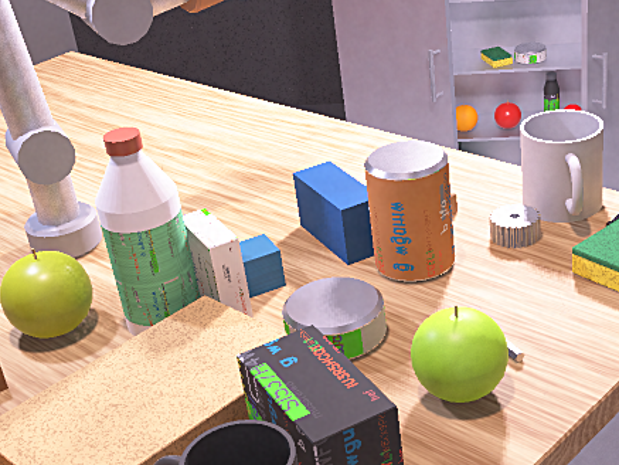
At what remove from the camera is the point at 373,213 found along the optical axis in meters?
0.933

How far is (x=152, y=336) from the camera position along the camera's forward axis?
863 mm

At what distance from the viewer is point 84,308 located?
92.9 cm

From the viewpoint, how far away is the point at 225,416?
772 mm

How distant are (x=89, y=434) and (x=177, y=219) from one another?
208mm

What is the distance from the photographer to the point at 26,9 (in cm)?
160.1

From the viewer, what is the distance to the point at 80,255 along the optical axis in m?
1.070

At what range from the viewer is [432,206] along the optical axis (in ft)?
2.987

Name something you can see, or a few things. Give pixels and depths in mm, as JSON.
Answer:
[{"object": "can", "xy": [339, 314], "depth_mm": 854}, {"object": "box", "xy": [217, 261], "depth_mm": 883}]

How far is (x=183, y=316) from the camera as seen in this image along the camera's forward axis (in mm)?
883

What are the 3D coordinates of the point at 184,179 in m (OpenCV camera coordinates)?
(-0.141, -0.060, 1.204)

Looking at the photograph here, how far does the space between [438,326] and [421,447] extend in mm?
88

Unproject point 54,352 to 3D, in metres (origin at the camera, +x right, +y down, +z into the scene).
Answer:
(-0.222, 0.105, 0.925)
